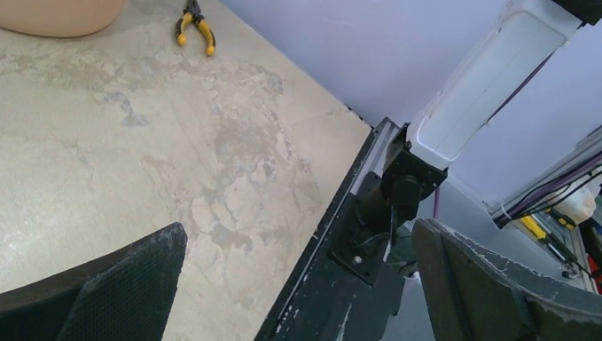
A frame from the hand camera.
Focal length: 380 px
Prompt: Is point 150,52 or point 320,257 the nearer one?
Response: The closer one is point 320,257.

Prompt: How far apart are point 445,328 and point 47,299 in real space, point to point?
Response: It comes to 10.2 centimetres.

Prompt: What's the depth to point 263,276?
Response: Approximately 40.9 centimetres.

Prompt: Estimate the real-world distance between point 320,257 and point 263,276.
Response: Best guess: 8.0 centimetres.

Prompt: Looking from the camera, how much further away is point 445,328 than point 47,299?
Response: 3.5 centimetres, approximately.

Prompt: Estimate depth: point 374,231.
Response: Approximately 50.3 centimetres.

